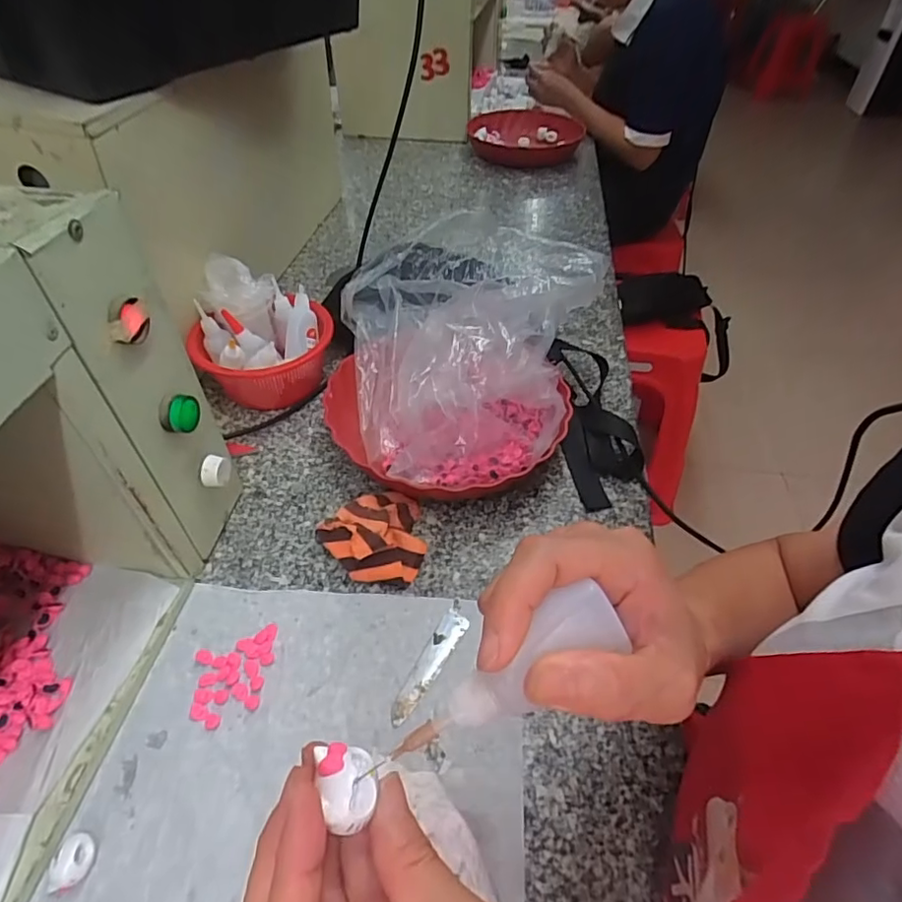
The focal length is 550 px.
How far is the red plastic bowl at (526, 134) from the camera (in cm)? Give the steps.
Edge pixels: (469, 142), (585, 132)
Actual size ≈ 24.8 cm
Size in pixels = √((585 - 469)² + (142 - 132)²) = 116 px
Depth = focal length · actual size / size in pixels = 550 · 24.8 / 116 = 117.6 cm
